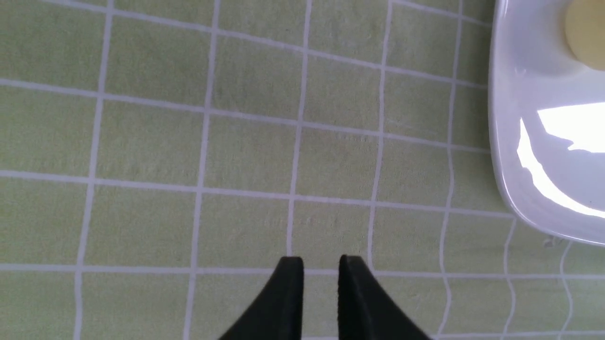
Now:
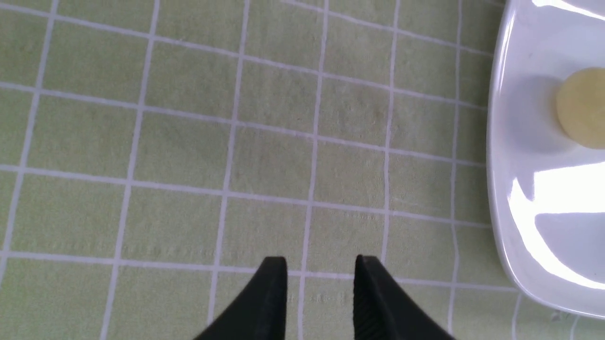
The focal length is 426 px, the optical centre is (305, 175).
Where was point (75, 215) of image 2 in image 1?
[42, 130]
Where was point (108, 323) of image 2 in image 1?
[85, 244]
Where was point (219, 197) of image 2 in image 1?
[201, 114]
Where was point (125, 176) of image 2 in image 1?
[95, 89]
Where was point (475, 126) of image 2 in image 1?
[478, 43]
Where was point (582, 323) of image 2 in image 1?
[574, 249]
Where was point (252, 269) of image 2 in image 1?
[238, 191]
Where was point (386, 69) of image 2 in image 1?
out of view
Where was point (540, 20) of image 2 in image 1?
out of view
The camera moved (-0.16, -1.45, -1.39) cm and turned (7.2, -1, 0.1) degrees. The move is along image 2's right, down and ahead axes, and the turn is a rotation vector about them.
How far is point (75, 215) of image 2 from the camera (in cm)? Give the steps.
In image 1: (42, 130)
Lens distortion: small
With the camera's turn undone = (42, 130) rotated by (-7.2, 1, -0.1) degrees = (53, 184)
Shift in y = 184 − 215 = -31 px
Pixels from centre = 184 − 175 = 9 px
Depth = (focal length × move down − pixels from centre × move ahead) ÷ shift = (426 × (-1.45) − 9 × (-1.39)) ÷ (-31) = (-617.7 − (-12.51)) ÷ (-31) = -605.19 ÷ (-31) = 19.5 cm
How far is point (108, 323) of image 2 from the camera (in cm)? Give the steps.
In image 1: (85, 244)
Lens distortion: small
With the camera's turn undone = (85, 244) rotated by (-7.2, 1, -0.1) degrees = (88, 300)
Shift in y = 300 − 323 = -23 px
Pixels from centre = 300 − 175 = 125 px
Depth = (focal length × move down − pixels from centre × move ahead) ÷ shift = (426 × (-1.45) − 125 × (-1.39)) ÷ (-23) = (-617.7 − (-173.75)) ÷ (-23) = -443.95 ÷ (-23) = 19.3 cm
